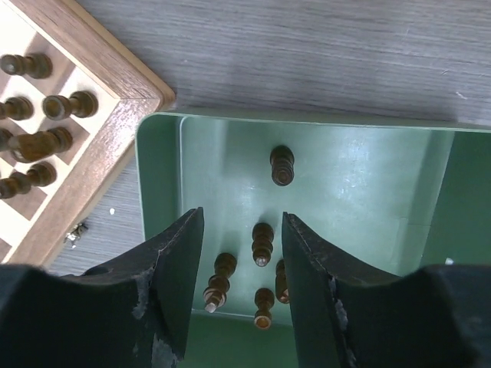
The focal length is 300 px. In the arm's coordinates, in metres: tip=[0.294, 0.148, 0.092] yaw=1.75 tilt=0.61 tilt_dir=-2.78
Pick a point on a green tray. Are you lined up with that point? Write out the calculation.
Green tray: pixel (394, 193)
Going straight down, the gripper lands at: (256, 180)
Offset right in the picture ≈ 0.100 m
Offset up in the picture ≈ -0.006 m
Picture right, in the arm's axes = (cos(yaw), sin(yaw)) = (cos(1.75), sin(1.75)) = (-0.178, 0.984)
Picture up, in the arm's axes = (-sin(yaw), cos(yaw)) = (-0.984, -0.178)
Move = offset right × picture right + offset up × picture up = 0.100 × (-0.178, 0.984) + (-0.006) × (-0.984, -0.178) = (-0.012, 0.099) m
Goal = tip + move = (0.294, 0.148) + (-0.012, 0.099) = (0.282, 0.247) m
Length of the move = √((-0.012)² + 0.099²) = 0.100 m
Lined up (within 0.02 m)? 0.100 ≥ 0.02, so no
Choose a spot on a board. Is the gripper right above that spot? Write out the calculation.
Board: pixel (90, 61)
Going straight down, the gripper lands at: (256, 180)
Offset right in the picture ≈ -0.101 m
Offset up in the picture ≈ 0.080 m
Picture right, in the arm's axes = (cos(yaw), sin(yaw)) = (cos(1.75), sin(1.75)) = (-0.178, 0.984)
Picture up, in the arm's axes = (-sin(yaw), cos(yaw)) = (-0.984, -0.178)
Move = offset right × picture right + offset up × picture up = -0.101 × (-0.178, 0.984) + 0.080 × (-0.984, -0.178) = (-0.061, -0.114) m
Goal = tip + move = (0.294, 0.148) + (-0.061, -0.114) = (0.233, 0.034) m
Length of the move = √((-0.061)² + (-0.114)²) = 0.129 m
Lined up (within 0.02 m)? 0.129 ≥ 0.02, so no
